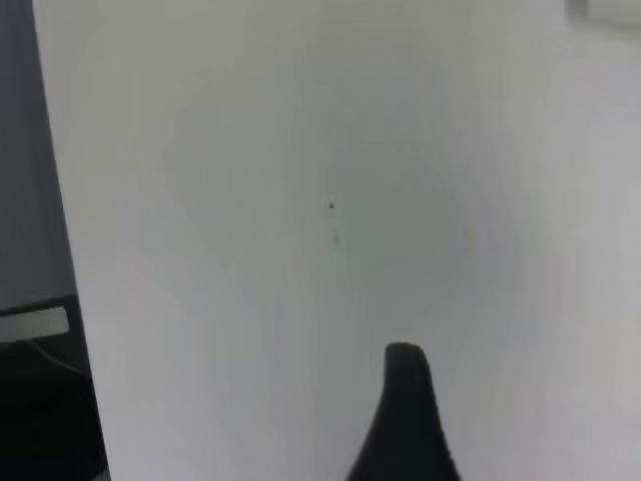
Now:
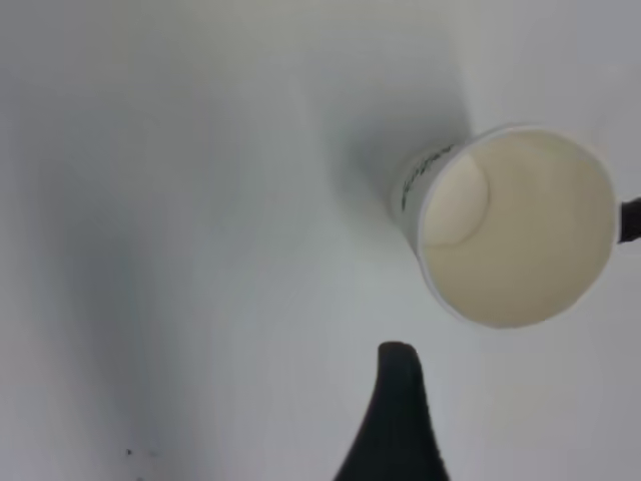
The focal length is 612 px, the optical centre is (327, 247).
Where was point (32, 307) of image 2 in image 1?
[288, 67]
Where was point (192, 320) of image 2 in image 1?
[413, 90]
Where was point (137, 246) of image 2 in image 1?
[377, 15]
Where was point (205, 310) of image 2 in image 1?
[426, 81]
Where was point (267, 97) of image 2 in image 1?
out of view
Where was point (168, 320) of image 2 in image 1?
[392, 88]
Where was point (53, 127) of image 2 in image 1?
out of view
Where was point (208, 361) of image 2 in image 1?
[422, 132]
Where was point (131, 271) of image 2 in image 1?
[368, 39]
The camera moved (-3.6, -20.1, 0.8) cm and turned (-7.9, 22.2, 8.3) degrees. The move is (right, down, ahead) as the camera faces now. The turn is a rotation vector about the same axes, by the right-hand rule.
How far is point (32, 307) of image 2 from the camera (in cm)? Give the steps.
Match in image 1: (288, 67)
Lens distortion: small
Corrected for the turn = (288, 67) rotated by (7.9, -22.2, -8.3) degrees = (-18, -31)
Disparity in y = -31 − 307 = -338 px
Pixels from centre = -31 − 247 = -278 px
Depth = (focal length × move down − pixels from centre × move ahead) ÷ disparity = (612 × (-20.1) − (-278) × 0.8) ÷ (-338) = (-12301.2 − (-222.4)) ÷ (-338) = -12078.8 ÷ (-338) = 35.7 cm
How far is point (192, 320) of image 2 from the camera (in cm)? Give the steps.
Match in image 1: (413, 90)
Lens distortion: small
Corrected for the turn = (413, 90) rotated by (7.9, -22.2, -8.3) degrees = (138, -4)
Disparity in y = -4 − 320 = -324 px
Pixels from centre = -4 − 247 = -251 px
Depth = (focal length × move down − pixels from centre × move ahead) ÷ disparity = (612 × (-20.1) − (-251) × 0.8) ÷ (-324) = (-12301.2 − (-200.8)) ÷ (-324) = -12100.4 ÷ (-324) = 37.3 cm
